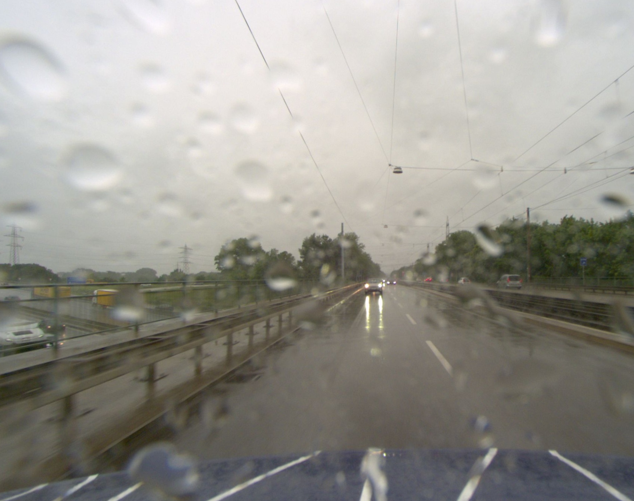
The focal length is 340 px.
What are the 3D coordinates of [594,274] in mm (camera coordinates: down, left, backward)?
(2556, -31340, -33620)

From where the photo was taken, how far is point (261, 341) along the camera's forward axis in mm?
8909

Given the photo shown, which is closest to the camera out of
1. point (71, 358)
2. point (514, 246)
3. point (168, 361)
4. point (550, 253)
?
point (168, 361)

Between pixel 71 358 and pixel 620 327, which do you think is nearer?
pixel 71 358

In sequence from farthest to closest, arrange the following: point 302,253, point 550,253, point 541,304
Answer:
point 302,253
point 550,253
point 541,304

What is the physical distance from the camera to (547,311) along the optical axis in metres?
12.9

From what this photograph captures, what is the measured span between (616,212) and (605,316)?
40.4 metres

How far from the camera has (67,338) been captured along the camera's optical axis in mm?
8309

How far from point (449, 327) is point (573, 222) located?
43719 mm

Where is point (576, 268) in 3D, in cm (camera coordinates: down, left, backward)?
(230, -3503, -4052)

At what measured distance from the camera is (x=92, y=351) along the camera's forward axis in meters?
8.23

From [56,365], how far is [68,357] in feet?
2.28

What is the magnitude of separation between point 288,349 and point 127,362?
12.2ft

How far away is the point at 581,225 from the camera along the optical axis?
1554 inches

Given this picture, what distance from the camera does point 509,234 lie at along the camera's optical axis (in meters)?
64.8

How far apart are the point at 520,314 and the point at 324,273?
5729 centimetres

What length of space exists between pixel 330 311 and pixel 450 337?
9037mm

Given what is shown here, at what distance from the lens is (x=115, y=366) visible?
4.93 metres

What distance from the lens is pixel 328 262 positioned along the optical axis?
7389 centimetres

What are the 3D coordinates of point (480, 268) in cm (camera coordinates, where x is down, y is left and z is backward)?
(401, -3744, -7235)

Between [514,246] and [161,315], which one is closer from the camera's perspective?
[161,315]

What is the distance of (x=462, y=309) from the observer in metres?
14.9

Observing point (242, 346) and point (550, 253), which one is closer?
point (242, 346)
